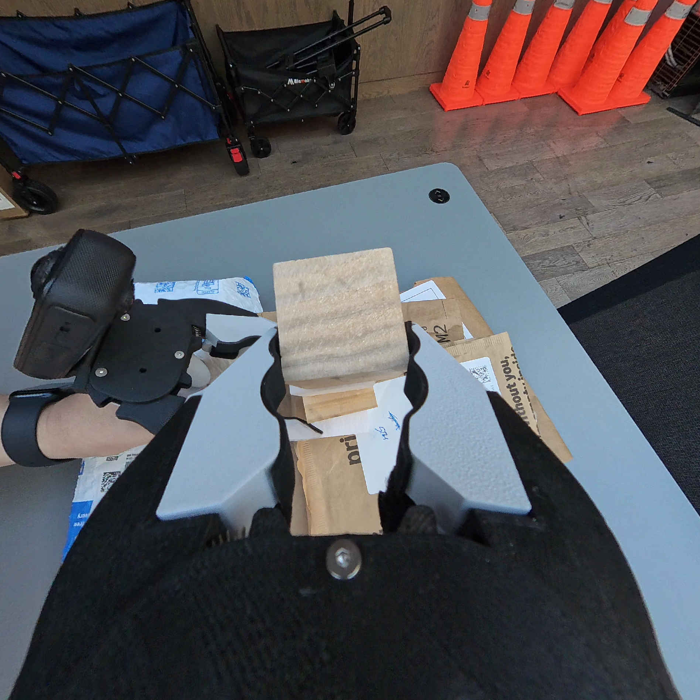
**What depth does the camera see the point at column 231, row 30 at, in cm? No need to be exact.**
165 cm or so.

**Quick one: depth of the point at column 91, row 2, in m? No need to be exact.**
Roughly 1.42 m.

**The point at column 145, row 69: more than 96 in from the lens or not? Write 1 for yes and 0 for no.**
0

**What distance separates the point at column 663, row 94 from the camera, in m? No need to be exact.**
Maybe 2.24 m.

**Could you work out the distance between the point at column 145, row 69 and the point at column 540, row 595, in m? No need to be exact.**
roughly 1.97 m

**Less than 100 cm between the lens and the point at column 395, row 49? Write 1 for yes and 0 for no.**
0

